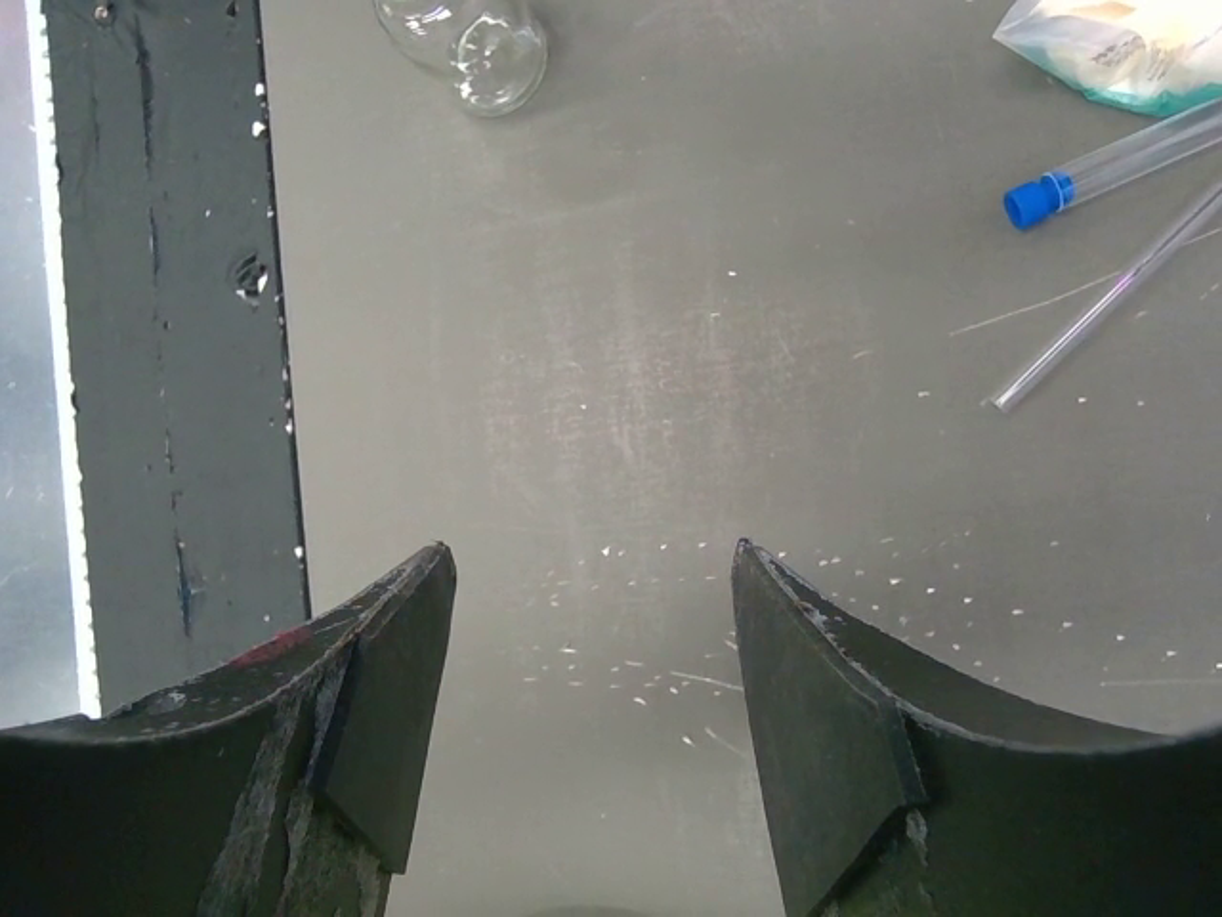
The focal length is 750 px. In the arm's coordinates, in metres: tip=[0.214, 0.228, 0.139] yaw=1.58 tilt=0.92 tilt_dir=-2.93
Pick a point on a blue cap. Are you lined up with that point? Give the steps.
Blue cap: at (1033, 201)
Spot straight below the gripper: (684, 527)
Gap right in the picture: about 0.112 m
Gap up in the picture: about 0.106 m
Picture right, in the arm's axes = (cos(yaw), sin(yaw)) = (cos(1.58), sin(1.58)) = (-0.009, 1.000)
Picture up, in the arm's axes = (-sin(yaw), cos(yaw)) = (-1.000, -0.009)
Move = gap right * picture right + gap up * picture up = 0.112 * (-0.009, 1.000) + 0.106 * (-1.000, -0.009) = (-0.107, 0.111) m
New position = tip + move = (0.214, 0.228) + (-0.107, 0.111) = (0.107, 0.339) m
Distance to move = sqrt((-0.107)^2 + 0.111^2) = 0.154 m
Lined up (within 0.02 m)? 0.154 >= 0.02, so no
